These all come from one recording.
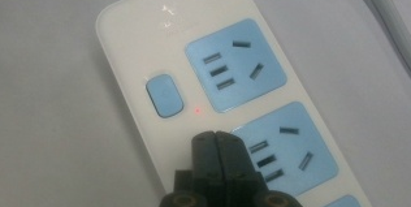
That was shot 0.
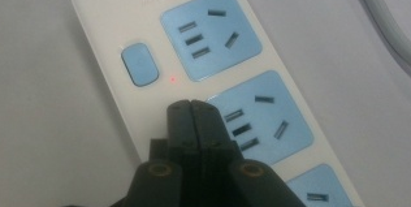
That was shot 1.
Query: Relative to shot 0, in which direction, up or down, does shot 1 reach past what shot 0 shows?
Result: down
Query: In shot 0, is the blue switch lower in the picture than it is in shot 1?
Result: yes
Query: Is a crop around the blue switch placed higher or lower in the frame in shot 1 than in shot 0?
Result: higher
